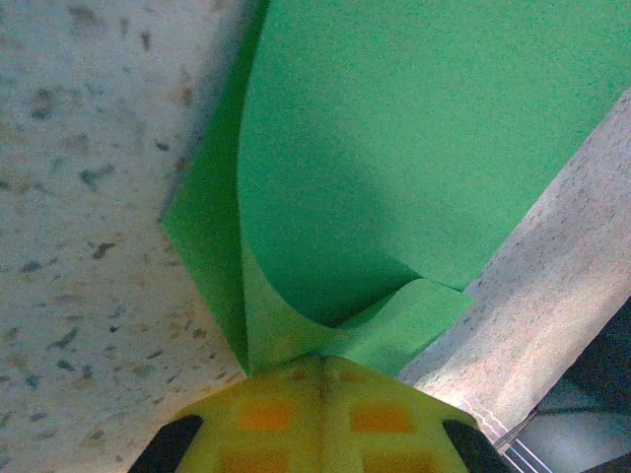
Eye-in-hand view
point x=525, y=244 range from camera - 0.14 meters
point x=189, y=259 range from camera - 0.05 meters
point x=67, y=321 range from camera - 0.05 meters
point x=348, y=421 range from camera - 0.06 meters
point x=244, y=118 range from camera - 0.05 meters
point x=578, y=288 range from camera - 0.24 meters
